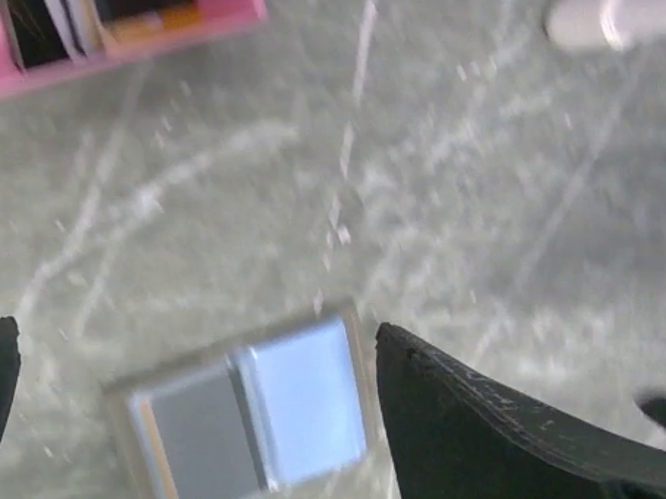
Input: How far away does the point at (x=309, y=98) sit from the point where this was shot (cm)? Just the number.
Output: 35.6
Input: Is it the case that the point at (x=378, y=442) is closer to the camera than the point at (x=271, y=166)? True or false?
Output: False.
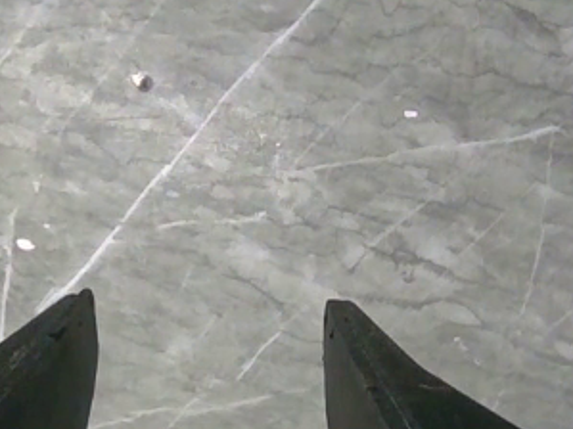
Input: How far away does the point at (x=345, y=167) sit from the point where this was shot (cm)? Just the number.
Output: 29.6
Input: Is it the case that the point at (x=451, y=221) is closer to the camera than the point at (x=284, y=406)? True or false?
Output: True.
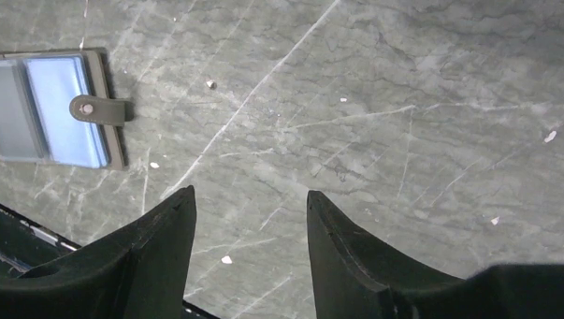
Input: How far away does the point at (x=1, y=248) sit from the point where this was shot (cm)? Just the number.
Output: 45.3
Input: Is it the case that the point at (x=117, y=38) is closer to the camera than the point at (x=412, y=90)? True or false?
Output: False.
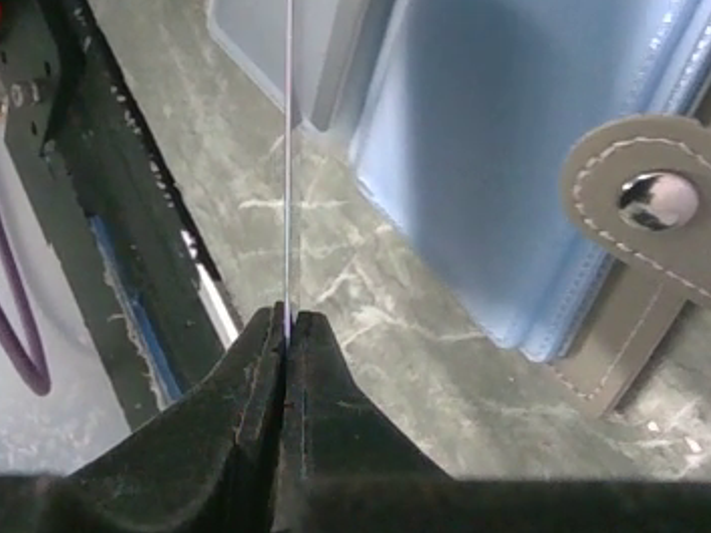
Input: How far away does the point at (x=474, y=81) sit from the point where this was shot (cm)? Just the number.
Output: 15.8
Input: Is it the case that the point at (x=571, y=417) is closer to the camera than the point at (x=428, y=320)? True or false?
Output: True.
